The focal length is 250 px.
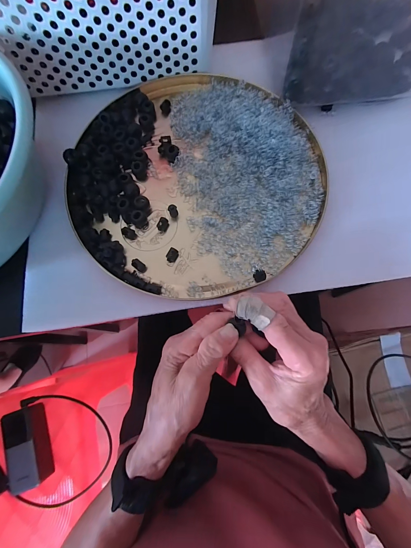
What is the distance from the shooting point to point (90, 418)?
0.521 metres

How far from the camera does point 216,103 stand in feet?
1.035

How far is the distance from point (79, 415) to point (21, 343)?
1.761ft

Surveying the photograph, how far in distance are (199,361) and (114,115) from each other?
0.309m

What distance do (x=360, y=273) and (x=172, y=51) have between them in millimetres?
342

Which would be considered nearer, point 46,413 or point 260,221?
point 260,221

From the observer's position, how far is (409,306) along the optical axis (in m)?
1.002

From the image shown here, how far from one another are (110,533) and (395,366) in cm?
54.5

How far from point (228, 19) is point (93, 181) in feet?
1.226

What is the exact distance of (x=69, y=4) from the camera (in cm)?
25.4

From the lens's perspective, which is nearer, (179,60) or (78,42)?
(78,42)

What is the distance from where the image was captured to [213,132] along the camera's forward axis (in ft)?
1.014

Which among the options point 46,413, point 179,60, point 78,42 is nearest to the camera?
point 78,42

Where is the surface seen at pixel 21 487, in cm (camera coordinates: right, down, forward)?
(-30.5, 35.4, 42.3)

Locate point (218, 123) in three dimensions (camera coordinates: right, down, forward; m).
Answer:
(0.016, -0.181, 0.308)

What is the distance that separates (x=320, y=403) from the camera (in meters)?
0.219

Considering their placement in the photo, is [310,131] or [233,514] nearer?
[233,514]

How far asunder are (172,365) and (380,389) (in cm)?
48.2

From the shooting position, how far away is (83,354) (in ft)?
3.121

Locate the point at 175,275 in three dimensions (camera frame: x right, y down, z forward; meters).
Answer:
(-0.032, 0.002, 0.274)

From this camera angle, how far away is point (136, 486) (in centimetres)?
22.1

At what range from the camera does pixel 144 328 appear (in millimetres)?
560

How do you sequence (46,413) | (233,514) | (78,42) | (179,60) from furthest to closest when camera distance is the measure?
(46,413)
(179,60)
(78,42)
(233,514)
